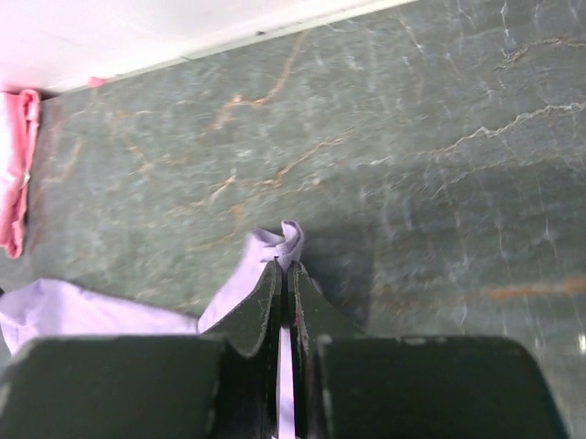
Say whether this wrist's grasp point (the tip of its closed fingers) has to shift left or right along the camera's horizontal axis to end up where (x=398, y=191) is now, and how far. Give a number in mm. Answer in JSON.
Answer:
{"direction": "right", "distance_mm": 67}

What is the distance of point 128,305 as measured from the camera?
0.38m

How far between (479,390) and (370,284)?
0.657 ft

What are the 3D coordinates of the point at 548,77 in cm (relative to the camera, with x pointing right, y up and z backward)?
(12.6, 7.0, -17.4)

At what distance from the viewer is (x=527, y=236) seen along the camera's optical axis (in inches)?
7.02

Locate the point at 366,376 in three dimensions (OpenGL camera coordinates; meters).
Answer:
(0.007, -0.014, -0.032)

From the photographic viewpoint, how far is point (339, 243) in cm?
23.9

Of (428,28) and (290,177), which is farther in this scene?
(290,177)

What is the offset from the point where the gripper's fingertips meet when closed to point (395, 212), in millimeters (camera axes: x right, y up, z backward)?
(65, 25, -69)

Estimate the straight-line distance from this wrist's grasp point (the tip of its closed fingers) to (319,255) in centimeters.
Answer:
10.2

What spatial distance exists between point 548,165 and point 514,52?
61 mm

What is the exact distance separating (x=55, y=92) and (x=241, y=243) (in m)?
0.42

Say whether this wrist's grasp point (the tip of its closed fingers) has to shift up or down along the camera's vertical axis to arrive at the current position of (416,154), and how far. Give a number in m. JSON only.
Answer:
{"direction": "up", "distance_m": 0.060}

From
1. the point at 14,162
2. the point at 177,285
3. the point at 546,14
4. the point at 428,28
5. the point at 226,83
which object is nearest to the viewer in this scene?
the point at 546,14

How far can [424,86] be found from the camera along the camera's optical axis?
0.682 feet

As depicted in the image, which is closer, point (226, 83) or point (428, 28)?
point (428, 28)

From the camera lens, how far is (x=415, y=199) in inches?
8.30

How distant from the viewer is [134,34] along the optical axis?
31.8cm

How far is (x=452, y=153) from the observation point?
0.653 feet

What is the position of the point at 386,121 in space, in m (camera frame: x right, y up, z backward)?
(0.059, 0.061, -0.221)

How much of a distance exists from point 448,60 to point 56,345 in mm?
225

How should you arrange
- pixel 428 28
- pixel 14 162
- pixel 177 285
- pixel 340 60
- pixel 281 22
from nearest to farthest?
pixel 428 28 → pixel 340 60 → pixel 281 22 → pixel 177 285 → pixel 14 162

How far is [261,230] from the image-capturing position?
0.26 meters

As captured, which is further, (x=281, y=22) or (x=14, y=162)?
(x=14, y=162)

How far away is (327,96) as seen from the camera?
0.807ft

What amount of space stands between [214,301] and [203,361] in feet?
0.93

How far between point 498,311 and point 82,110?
1.630 feet
